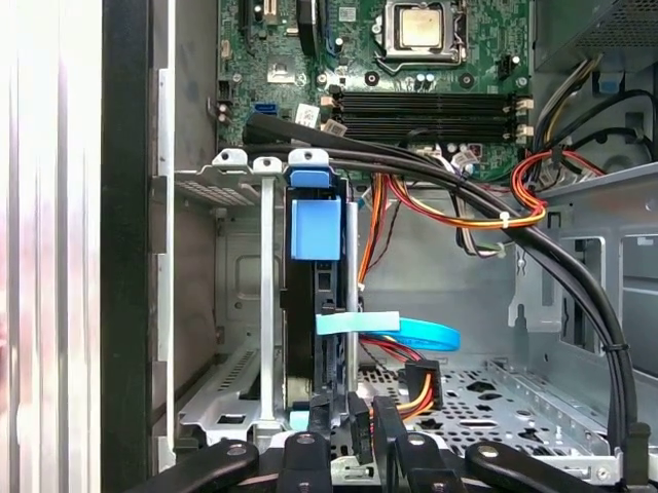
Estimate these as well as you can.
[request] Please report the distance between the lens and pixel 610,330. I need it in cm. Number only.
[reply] 20.2
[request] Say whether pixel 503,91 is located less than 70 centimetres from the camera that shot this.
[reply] Yes
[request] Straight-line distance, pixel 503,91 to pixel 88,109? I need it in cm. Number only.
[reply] 33.5
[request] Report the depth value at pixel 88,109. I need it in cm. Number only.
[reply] 33.1
